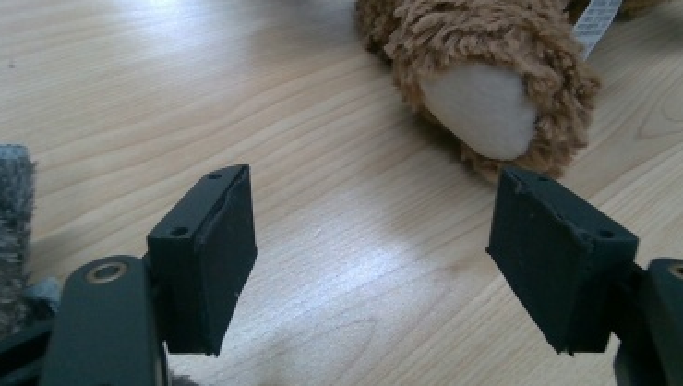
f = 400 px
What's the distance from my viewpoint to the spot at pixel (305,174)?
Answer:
Approximately 0.181 metres.
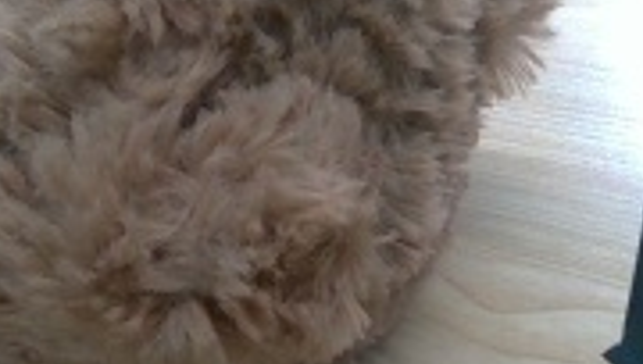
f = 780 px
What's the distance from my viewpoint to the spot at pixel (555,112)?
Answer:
Approximately 0.227 metres.
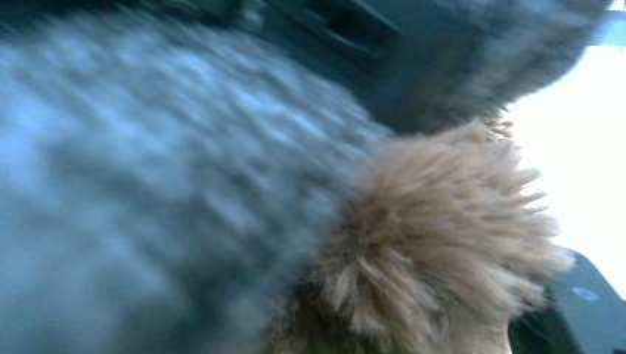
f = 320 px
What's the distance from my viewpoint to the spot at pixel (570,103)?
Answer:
Approximately 0.276 metres.
